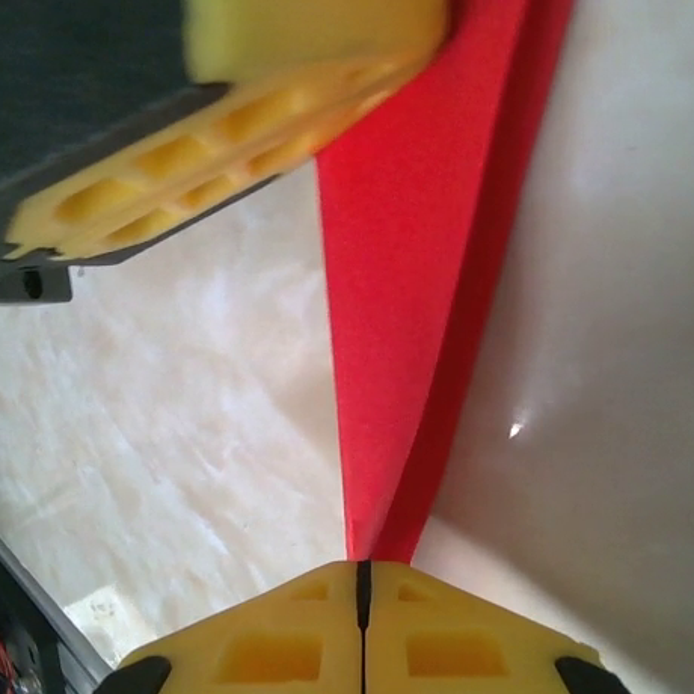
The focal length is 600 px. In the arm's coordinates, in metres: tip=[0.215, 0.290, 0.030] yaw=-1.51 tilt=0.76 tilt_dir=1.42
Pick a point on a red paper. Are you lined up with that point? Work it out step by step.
Red paper: pixel (420, 184)
Going straight down, the gripper lands at: (441, 539)
Error right in the picture ≈ -0.003 m
Error up in the picture ≈ 0.061 m
Picture right, in the arm's axes = (cos(yaw), sin(yaw)) = (cos(-1.51), sin(-1.51)) = (0.061, -0.998)
Picture up, in the arm's axes = (-sin(yaw), cos(yaw)) = (0.998, 0.061)
Move = error right × picture right + error up × picture up = -0.003 × (0.061, -0.998) + 0.061 × (0.998, 0.061) = (0.061, 0.007) m
New position = tip + move = (0.215, 0.290) + (0.061, 0.007) = (0.276, 0.297) m
Distance to move = √(0.061² + 0.007²) = 0.061 m
Lined up (within 0.02 m)? 0.061 ≥ 0.02, so no
